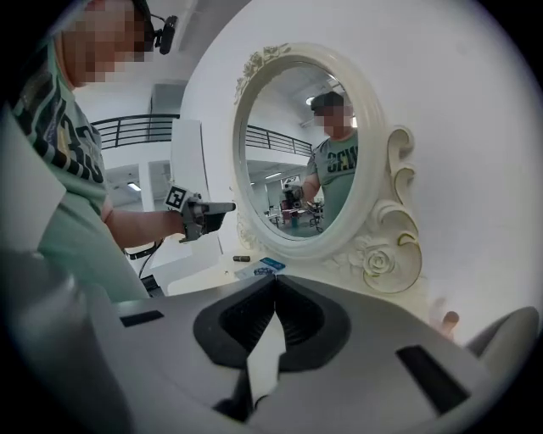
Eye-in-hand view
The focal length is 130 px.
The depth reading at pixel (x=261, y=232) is forty-seven centimetres.
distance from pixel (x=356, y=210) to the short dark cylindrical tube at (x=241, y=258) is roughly forty-five centimetres
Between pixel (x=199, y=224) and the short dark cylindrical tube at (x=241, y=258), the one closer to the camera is pixel (x=199, y=224).
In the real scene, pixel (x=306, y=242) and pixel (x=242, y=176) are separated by thirty-eight centimetres, point to point.
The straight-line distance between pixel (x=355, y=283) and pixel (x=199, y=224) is forty-three centimetres.
